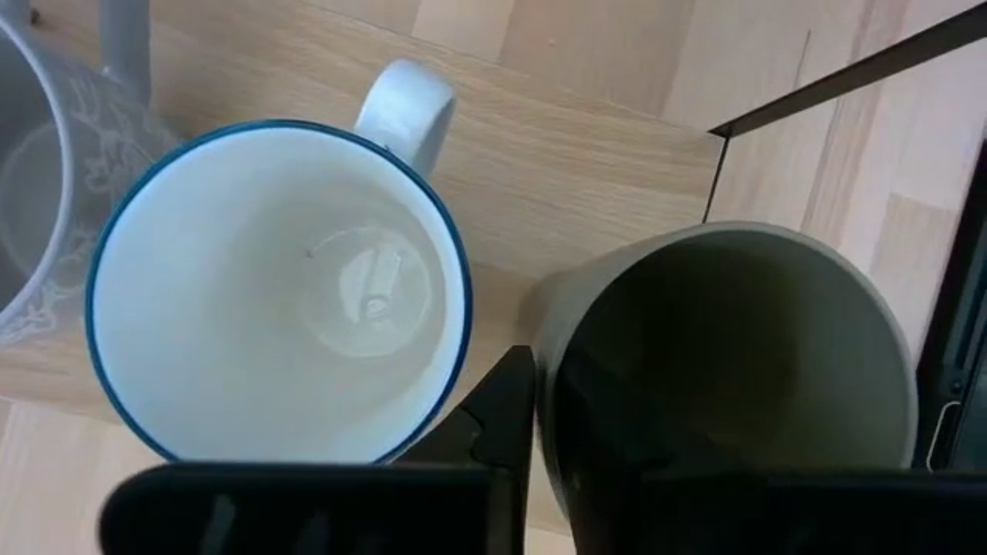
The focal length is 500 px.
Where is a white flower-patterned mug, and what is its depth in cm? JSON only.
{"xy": [278, 293], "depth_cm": 17.3}
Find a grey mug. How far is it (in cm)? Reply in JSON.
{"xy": [37, 201], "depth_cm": 20.2}
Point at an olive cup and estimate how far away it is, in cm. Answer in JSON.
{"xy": [725, 370], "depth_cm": 15.2}
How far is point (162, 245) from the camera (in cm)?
11.7
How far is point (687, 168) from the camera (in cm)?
23.2
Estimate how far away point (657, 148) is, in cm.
23.1
